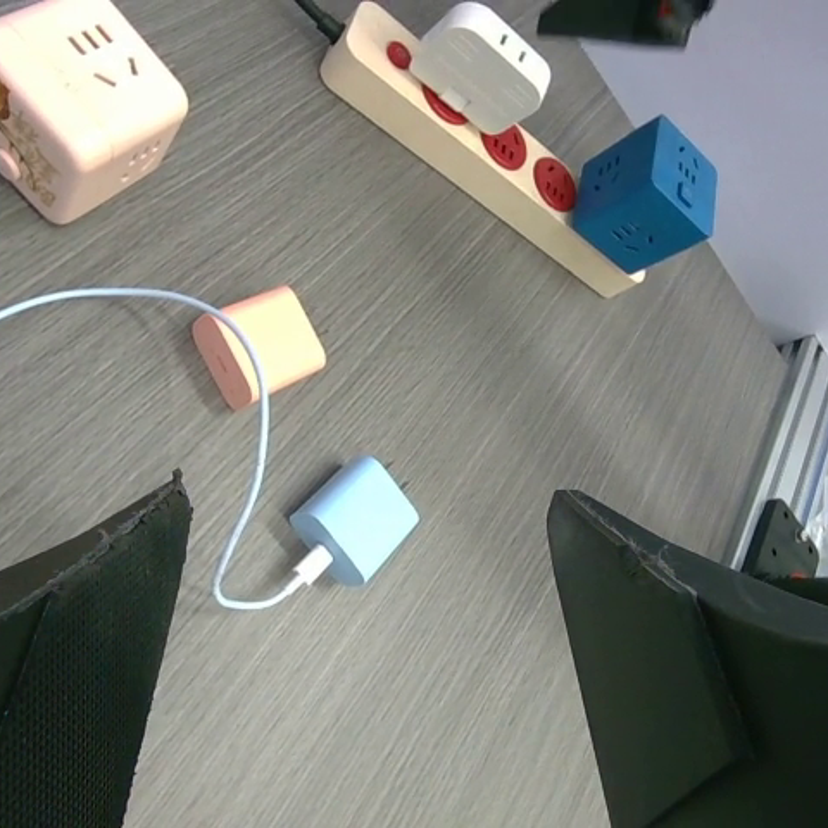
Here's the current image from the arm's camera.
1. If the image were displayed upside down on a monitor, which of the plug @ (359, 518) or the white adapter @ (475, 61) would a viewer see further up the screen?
The plug.
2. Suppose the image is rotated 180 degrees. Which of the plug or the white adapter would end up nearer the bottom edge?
The white adapter.
